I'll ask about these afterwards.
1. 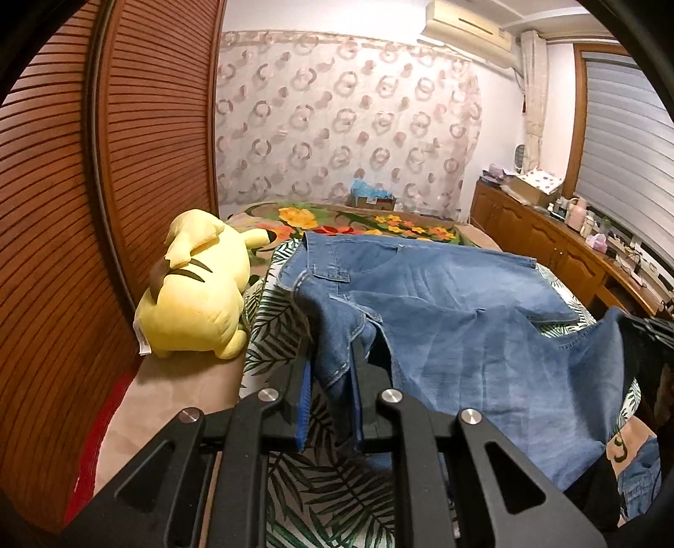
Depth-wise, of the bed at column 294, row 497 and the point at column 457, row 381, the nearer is the bed at column 294, row 497.
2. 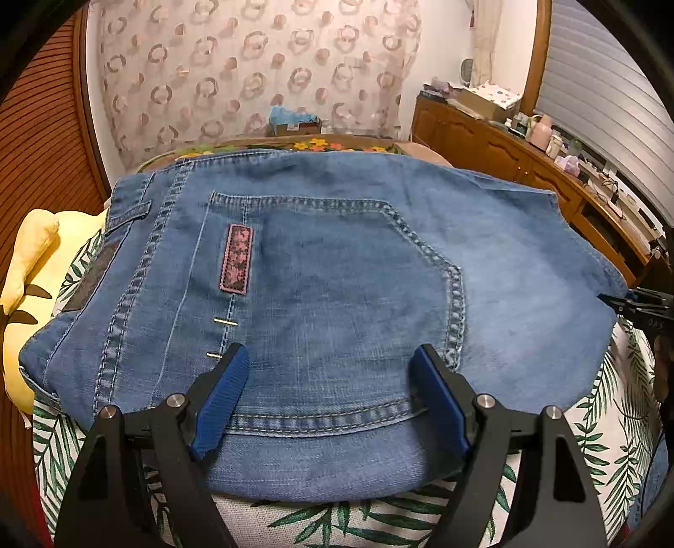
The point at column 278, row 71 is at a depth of 1.252 metres.
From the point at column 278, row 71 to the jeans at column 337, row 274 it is 1.799 metres.
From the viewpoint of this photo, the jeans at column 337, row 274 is 0.137 metres away.
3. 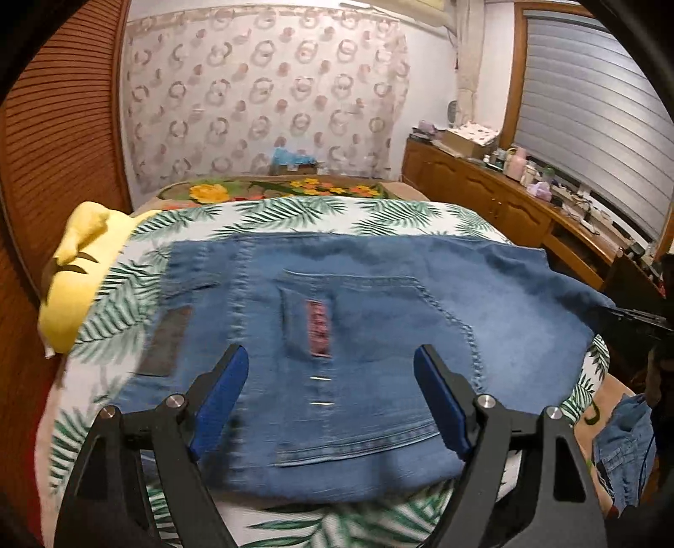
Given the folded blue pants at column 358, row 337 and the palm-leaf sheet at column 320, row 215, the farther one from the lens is the palm-leaf sheet.
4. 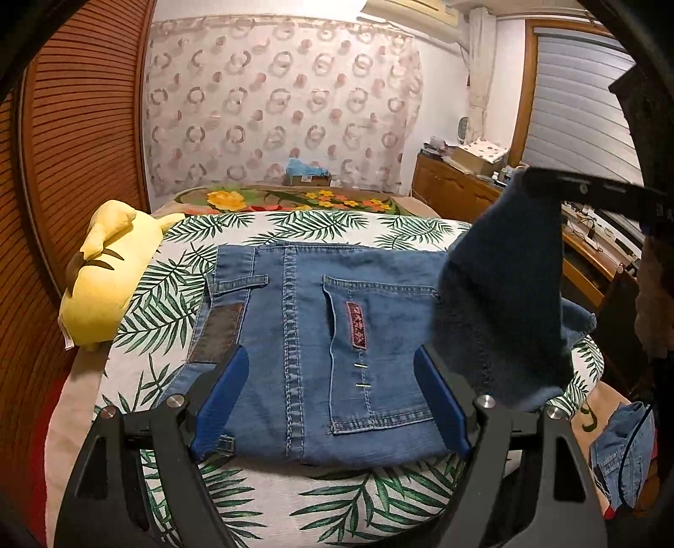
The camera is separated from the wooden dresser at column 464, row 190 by 1.611 metres.
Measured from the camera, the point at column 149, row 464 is 0.114 metres away.
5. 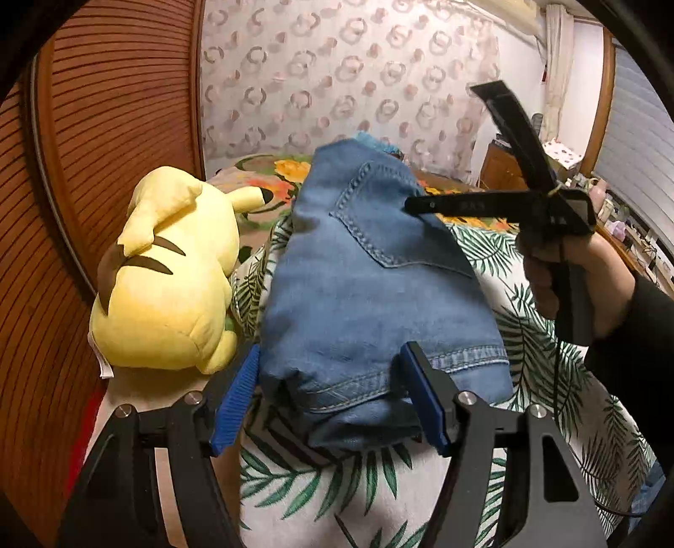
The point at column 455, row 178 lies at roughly 1.869 metres from the camera.
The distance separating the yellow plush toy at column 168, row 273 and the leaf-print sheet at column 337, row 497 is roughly 0.310 metres.
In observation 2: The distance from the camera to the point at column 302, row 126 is 1.425 metres.
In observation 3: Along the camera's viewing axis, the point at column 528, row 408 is 0.141 metres out.
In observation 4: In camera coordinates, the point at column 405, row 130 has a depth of 1.887 metres.
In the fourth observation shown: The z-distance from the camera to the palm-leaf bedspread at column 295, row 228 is 0.403 metres.
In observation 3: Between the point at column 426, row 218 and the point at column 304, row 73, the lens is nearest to the point at column 426, row 218.
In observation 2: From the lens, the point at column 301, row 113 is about 1.516 metres away.
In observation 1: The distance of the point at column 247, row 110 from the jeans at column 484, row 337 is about 2.062 metres.
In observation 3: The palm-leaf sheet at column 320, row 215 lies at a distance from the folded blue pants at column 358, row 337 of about 0.243 metres.
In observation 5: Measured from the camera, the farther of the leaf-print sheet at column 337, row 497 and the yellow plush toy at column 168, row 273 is the yellow plush toy.
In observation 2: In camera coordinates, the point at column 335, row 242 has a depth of 0.151 metres.
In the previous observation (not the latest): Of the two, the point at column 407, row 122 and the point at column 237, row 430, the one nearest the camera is the point at column 237, row 430.
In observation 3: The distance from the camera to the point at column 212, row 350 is 0.157 metres.
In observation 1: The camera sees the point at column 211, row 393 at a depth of 0.423 metres.
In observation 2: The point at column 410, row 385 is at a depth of 0.100 metres.
